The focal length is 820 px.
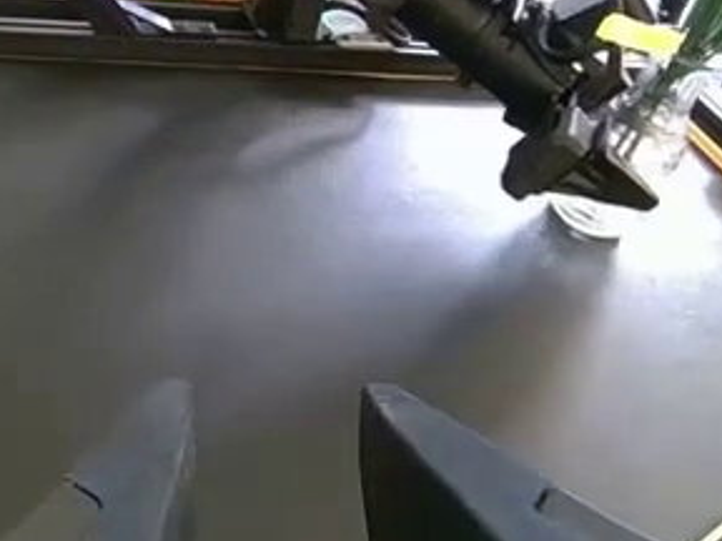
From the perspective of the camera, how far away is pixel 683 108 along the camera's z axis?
544 millimetres

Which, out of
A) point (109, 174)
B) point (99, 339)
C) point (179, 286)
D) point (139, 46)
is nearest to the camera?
point (99, 339)

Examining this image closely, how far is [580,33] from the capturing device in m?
0.504

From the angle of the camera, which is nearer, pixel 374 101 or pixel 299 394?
pixel 299 394

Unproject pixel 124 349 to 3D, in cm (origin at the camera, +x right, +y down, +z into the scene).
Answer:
(-11.9, 4.0, 39.6)

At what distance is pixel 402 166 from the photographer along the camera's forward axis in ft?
1.940

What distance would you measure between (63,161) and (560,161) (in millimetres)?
296

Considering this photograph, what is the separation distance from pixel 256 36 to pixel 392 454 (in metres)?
0.592

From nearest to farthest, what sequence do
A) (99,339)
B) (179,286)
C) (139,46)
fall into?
(99,339)
(179,286)
(139,46)

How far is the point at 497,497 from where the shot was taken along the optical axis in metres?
0.074

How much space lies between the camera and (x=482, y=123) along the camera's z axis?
0.670m

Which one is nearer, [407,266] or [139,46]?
[407,266]

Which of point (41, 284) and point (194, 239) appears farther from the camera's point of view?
point (194, 239)

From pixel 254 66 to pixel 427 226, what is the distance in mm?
200

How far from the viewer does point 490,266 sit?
0.535 m

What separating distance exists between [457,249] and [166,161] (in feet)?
0.643

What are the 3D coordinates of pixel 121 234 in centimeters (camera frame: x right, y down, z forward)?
(-13.8, -2.1, 45.6)

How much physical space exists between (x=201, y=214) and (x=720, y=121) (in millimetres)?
496

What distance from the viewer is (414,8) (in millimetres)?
500

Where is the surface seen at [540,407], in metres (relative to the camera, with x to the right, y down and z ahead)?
(0.094, 0.073, 0.455)

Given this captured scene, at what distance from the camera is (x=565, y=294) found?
1.757 ft

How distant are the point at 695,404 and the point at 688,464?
0.049 metres

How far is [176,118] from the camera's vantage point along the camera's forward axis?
0.554 m
